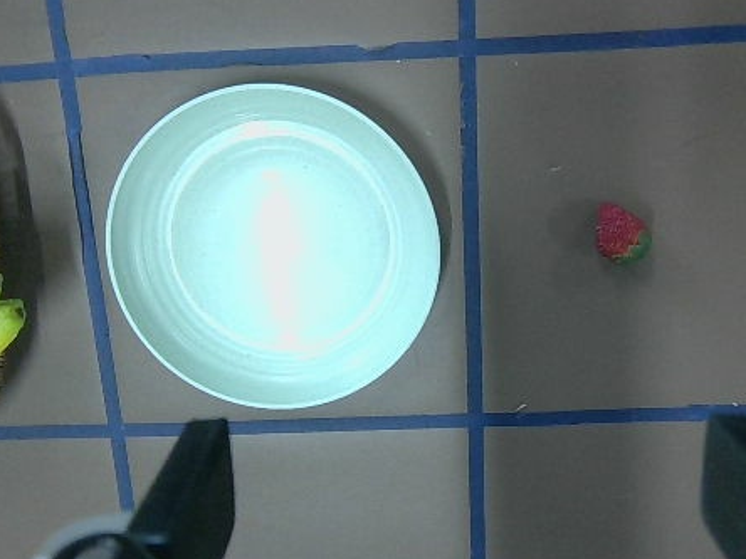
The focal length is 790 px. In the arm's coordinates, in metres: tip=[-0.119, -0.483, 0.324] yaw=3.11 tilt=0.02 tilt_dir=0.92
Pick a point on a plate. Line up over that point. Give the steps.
Plate: pixel (274, 244)
Where the gripper would land: (448, 187)
Gap right in the image ≈ -0.106 m
Gap up in the image ≈ -0.032 m
Image right, in the arm's axes = (cos(yaw), sin(yaw)) = (cos(3.11), sin(3.11)) = (-1.000, 0.032)
Image up, in the arm's axes = (-sin(yaw), cos(yaw)) = (-0.032, -1.000)
Move = gap right × image right + gap up × image up = -0.106 × (-1.000, 0.032) + (-0.032) × (-0.032, -1.000) = (0.107, 0.029) m
Target = tip + move = (-0.119, -0.483) + (0.107, 0.029) = (-0.012, -0.454) m
Length of the move = √(0.107² + 0.029²) = 0.111 m
Lined up before moving (within 0.02 m)? 0.111 ≥ 0.02, so no
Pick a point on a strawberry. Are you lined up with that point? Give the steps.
Strawberry: pixel (622, 232)
Where the gripper would land: (448, 187)
Gap right in the image ≈ 0.100 m
Gap up in the image ≈ -0.024 m
Image right, in the arm's axes = (cos(yaw), sin(yaw)) = (cos(3.11), sin(3.11)) = (-1.000, 0.032)
Image up, in the arm's axes = (-sin(yaw), cos(yaw)) = (-0.032, -1.000)
Move = gap right × image right + gap up × image up = 0.100 × (-1.000, 0.032) + (-0.024) × (-0.032, -1.000) = (-0.099, 0.027) m
Target = tip + move = (-0.119, -0.483) + (-0.099, 0.027) = (-0.218, -0.456) m
Length of the move = √((-0.099)² + 0.027²) = 0.103 m
Lined up (within 0.02 m)? 0.103 ≥ 0.02, so no
